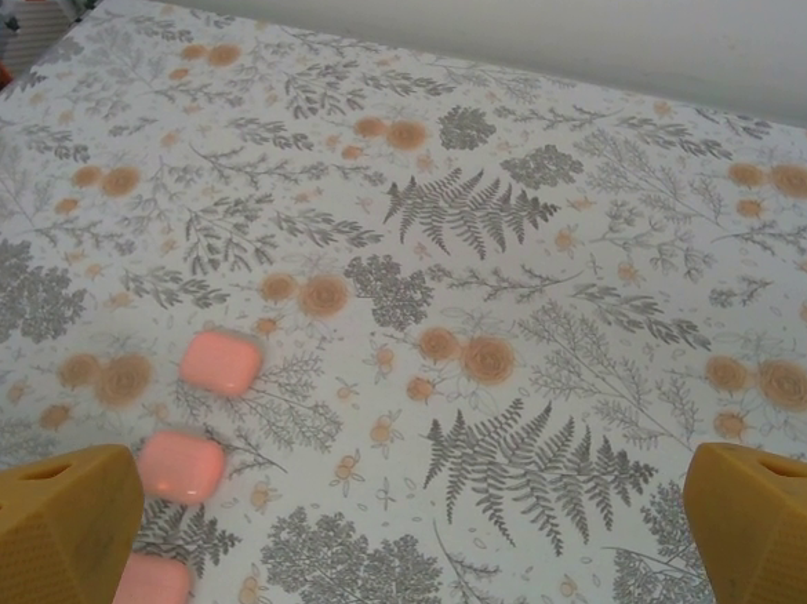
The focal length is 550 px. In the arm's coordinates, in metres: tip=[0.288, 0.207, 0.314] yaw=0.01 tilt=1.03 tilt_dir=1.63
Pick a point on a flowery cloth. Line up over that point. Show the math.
Flowery cloth: at (516, 287)
Where the gripper would land: (452, 579)
Error right in the image ≈ 0.063 m
Error up in the image ≈ 0.212 m
Image right, in the arm's axes = (cos(yaw), sin(yaw)) = (cos(0.01), sin(0.01)) = (1.000, 0.010)
Image up, in the arm's axes = (-sin(yaw), cos(yaw)) = (-0.010, 1.000)
Move = error right · image right + error up · image up = 0.063 · (1.000, 0.010) + 0.212 · (-0.010, 1.000) = (0.061, 0.213) m
Target = tip + move = (0.288, 0.207) + (0.061, 0.213) = (0.349, 0.420) m
Distance to move = √(0.061² + 0.213²) = 0.222 m
Lined up to begin with (within 0.02 m)? 0.222 ≥ 0.02, so no
